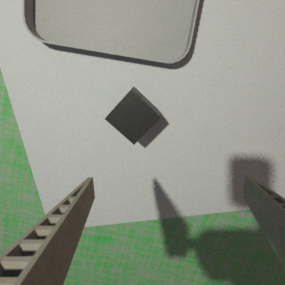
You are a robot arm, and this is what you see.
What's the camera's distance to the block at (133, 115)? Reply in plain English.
Its depth is about 257 mm.
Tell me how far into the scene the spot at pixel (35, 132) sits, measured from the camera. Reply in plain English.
Somewhere near 313 mm.
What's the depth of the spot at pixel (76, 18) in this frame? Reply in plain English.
The depth is 267 mm.
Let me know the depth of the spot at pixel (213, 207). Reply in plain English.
Close to 342 mm.
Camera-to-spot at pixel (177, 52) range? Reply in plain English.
The camera is 274 mm from the spot at pixel (177, 52).
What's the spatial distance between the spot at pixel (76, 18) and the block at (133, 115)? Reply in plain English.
Just about 130 mm.
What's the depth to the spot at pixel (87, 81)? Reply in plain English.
Around 291 mm.
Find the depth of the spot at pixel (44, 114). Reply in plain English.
Its depth is about 305 mm.
